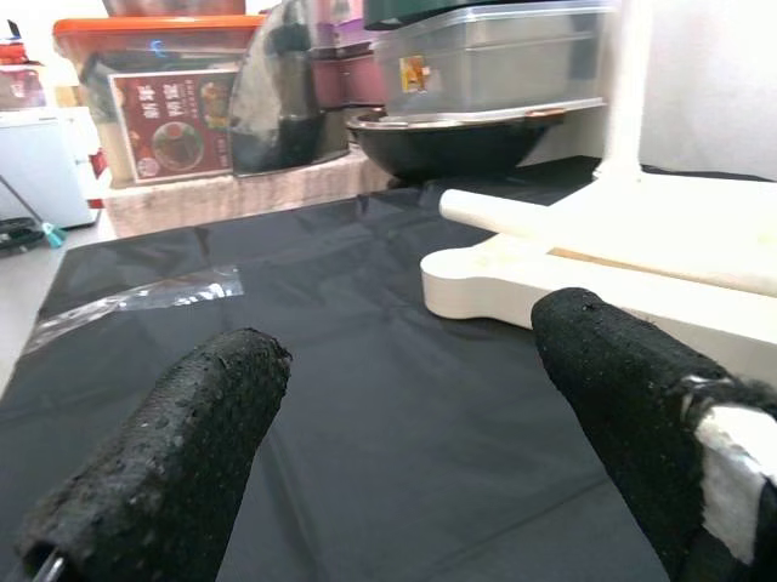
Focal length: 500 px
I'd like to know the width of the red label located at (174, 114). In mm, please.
181

